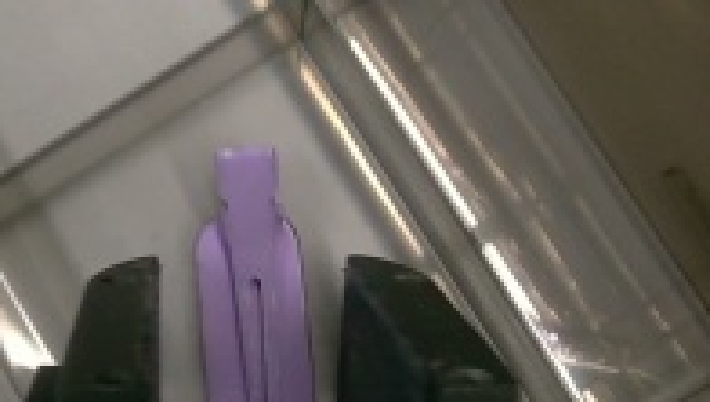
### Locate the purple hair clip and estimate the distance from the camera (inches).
(259,367), 3.6 inches

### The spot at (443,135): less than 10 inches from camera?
yes

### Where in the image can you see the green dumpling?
not in view

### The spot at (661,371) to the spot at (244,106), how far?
around 2.8 inches

